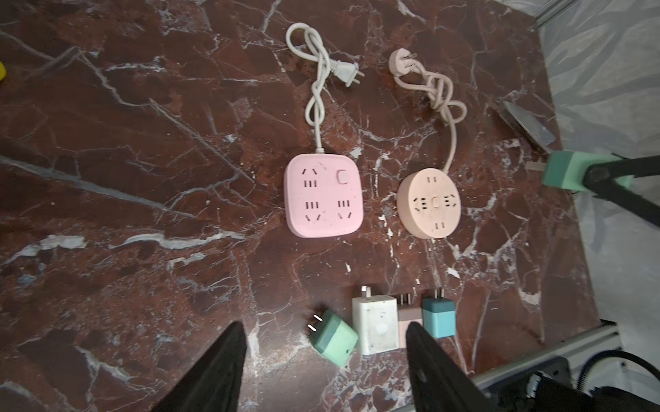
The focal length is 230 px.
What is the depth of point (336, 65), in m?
0.328
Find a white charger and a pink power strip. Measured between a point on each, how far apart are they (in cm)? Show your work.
White charger: at (374, 309), depth: about 28.7 cm
Pink power strip: at (324, 206), depth: about 28.5 cm
Offset across the image: about 13.5 cm
Depth offset = 28.7 - 28.5 = 0.2 cm
Total distance = sqrt(offset across the image^2 + depth offset^2) = sqrt(13.5^2 + 0.2^2) = 13.5 cm
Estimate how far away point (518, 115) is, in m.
0.478
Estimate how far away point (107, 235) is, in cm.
23.2
